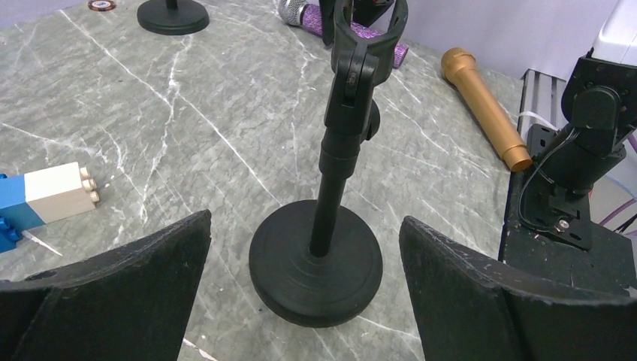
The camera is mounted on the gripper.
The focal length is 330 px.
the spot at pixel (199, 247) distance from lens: 136 mm
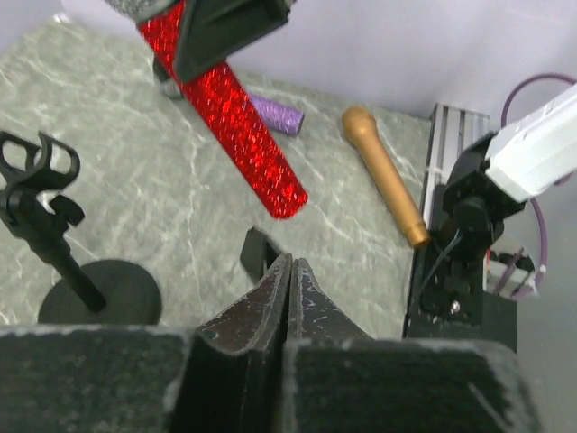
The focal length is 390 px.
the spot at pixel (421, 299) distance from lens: 433 mm
